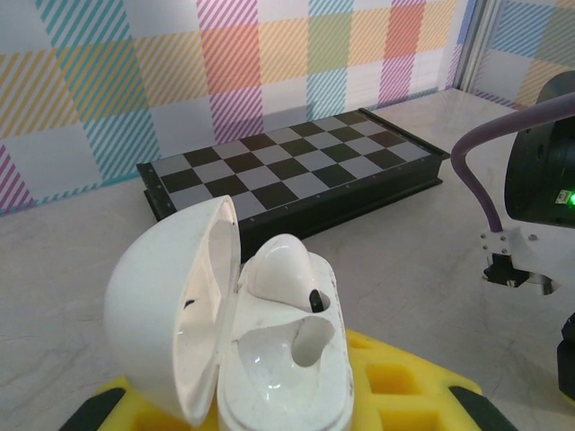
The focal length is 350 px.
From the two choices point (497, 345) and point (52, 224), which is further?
point (52, 224)

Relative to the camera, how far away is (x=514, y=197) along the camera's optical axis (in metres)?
0.179

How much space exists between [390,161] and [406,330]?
8.67 inches

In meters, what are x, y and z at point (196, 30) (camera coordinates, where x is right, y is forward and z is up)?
(-0.114, 0.465, 0.247)

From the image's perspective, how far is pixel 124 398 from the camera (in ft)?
0.196

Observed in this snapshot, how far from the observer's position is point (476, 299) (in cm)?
32.4

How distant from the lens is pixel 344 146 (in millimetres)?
470

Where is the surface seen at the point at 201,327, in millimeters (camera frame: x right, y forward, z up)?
(-14, 61, -19)

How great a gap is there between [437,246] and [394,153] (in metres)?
0.138

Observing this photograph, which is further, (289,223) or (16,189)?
(16,189)

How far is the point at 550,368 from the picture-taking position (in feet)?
0.894

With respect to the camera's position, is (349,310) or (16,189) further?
(16,189)

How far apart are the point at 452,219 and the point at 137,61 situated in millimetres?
437

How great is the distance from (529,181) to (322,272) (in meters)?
0.141

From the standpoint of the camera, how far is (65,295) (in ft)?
1.084

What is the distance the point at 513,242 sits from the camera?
0.246 m

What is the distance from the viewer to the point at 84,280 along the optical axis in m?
0.344

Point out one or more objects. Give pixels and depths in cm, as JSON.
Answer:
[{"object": "hinged lid", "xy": [166, 301], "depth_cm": 5.0}, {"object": "glossy white pebble-shaped charging case", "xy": [283, 378], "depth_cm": 5.6}]
